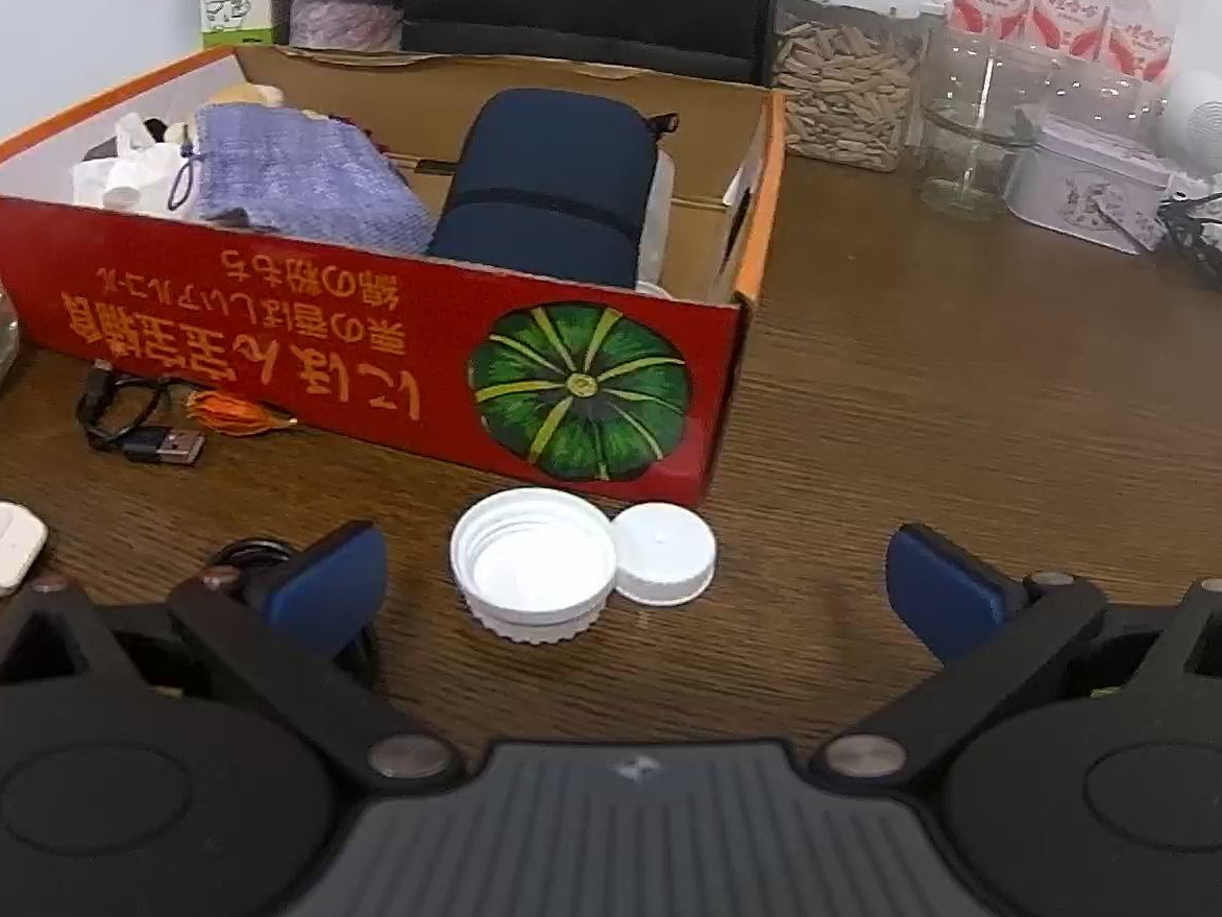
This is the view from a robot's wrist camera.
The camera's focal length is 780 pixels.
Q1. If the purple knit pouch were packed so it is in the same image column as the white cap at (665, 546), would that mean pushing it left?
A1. no

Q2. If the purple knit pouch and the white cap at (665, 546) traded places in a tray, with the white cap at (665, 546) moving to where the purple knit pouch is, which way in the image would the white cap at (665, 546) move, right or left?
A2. left

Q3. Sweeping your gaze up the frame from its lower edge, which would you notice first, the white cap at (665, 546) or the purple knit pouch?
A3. the white cap

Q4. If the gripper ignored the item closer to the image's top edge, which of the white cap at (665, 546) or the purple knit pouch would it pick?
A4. the white cap

